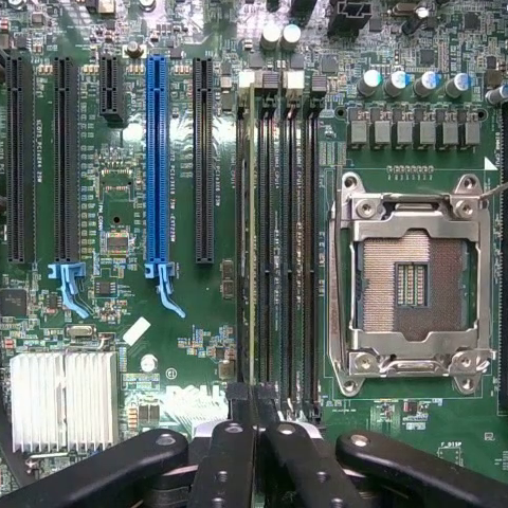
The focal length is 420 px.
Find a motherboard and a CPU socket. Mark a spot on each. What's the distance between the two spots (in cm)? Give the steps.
Motherboard: pixel (238, 185), depth ≈ 19.2 cm
CPU socket: pixel (410, 298), depth ≈ 19.3 cm
Offset across the image ≈ 9.5 cm
Depth offset = 19.3 - 19.2 = 0.1 cm
Total distance = √(offset across the image² + depth offset²) = √(9.5² + 0.1²) = 9.5 cm
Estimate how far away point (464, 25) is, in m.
0.194
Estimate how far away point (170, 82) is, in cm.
19.1
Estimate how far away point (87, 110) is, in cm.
19.0
